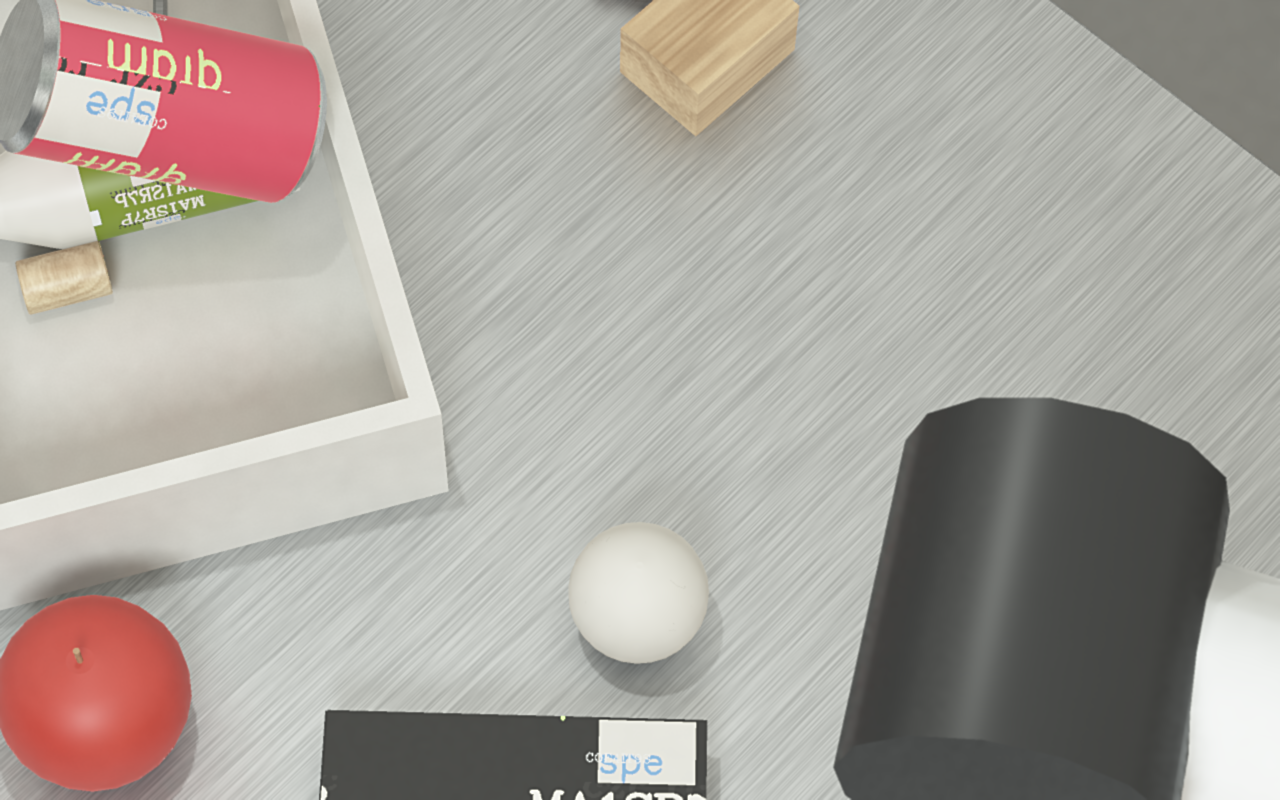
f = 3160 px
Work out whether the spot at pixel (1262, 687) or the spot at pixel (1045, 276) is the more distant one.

spot at pixel (1045, 276)

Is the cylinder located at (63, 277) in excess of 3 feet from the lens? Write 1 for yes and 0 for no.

1

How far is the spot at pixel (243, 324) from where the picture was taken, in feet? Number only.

4.4

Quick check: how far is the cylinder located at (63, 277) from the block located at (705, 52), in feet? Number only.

1.0

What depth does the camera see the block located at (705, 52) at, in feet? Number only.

4.5

